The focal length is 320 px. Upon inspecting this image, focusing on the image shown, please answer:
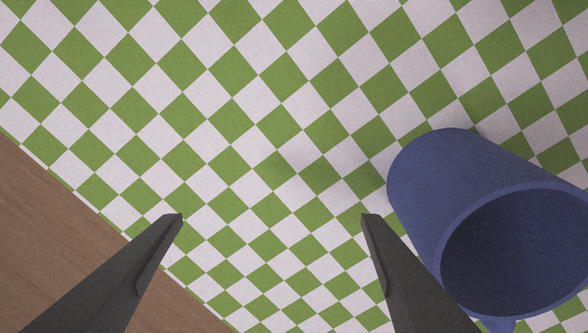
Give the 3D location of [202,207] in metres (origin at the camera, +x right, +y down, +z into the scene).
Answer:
(-0.061, 0.027, 0.210)

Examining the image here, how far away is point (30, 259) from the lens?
1273mm

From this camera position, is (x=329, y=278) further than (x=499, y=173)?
Yes

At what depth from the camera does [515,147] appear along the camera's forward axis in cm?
19.1

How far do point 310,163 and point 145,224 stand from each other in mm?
121

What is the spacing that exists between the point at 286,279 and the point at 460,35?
0.191 metres

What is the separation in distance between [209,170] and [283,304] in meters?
0.120

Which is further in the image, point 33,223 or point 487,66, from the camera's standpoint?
point 33,223

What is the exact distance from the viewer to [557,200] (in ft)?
0.477

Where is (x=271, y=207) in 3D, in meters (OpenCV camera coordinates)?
(-0.015, 0.027, 0.210)

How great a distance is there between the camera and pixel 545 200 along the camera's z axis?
6.09 inches

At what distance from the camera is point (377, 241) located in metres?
0.099

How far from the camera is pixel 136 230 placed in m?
0.218

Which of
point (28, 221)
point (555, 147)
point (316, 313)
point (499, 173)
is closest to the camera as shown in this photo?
point (499, 173)

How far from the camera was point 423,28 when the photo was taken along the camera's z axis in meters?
0.168

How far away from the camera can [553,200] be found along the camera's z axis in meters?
0.148

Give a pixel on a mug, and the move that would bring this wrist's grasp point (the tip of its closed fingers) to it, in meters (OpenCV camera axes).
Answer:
(500, 238), offset (0.126, 0.021, 0.058)

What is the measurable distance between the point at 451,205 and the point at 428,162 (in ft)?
0.122
